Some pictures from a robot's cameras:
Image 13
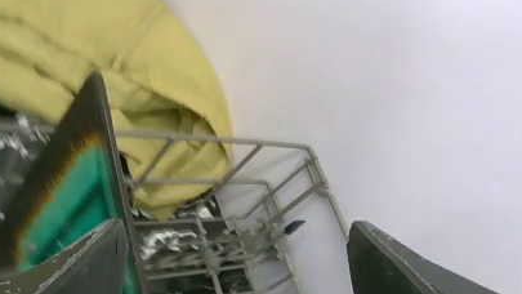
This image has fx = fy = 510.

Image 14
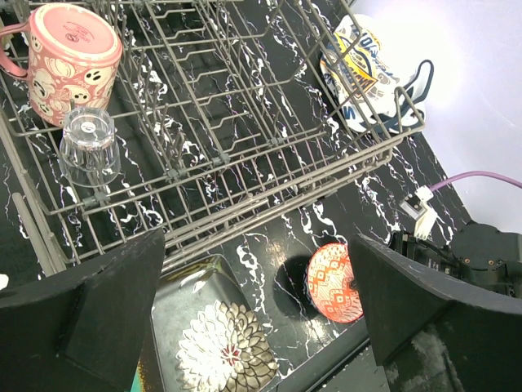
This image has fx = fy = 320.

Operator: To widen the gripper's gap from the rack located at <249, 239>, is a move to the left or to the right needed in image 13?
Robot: left
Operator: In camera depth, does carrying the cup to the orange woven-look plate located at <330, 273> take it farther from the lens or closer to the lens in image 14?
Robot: farther
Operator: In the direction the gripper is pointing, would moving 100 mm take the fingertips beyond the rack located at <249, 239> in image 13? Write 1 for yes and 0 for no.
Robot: 0
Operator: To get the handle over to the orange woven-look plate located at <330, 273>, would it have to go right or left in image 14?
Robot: right
